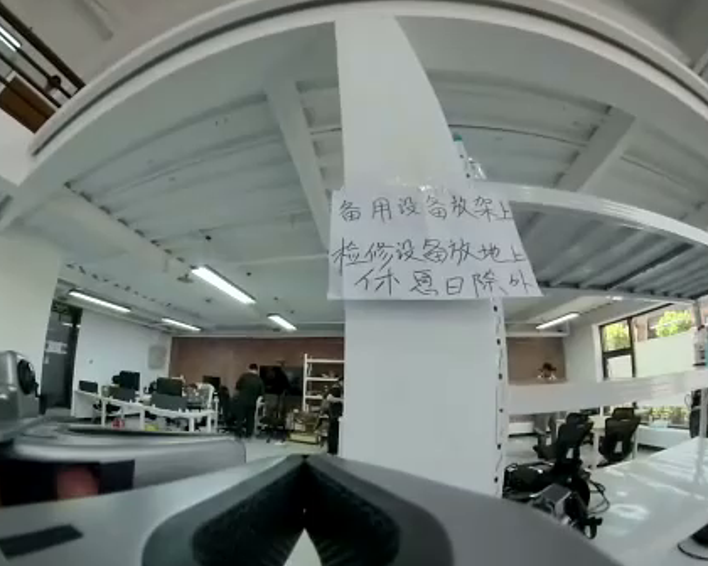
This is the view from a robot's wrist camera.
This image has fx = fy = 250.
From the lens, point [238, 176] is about 1.623 m away.
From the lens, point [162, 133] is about 1.166 m away.
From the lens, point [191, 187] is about 1.638 m away.
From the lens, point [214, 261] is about 2.742 m away.
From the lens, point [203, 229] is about 2.151 m away.
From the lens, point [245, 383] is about 4.232 m away.
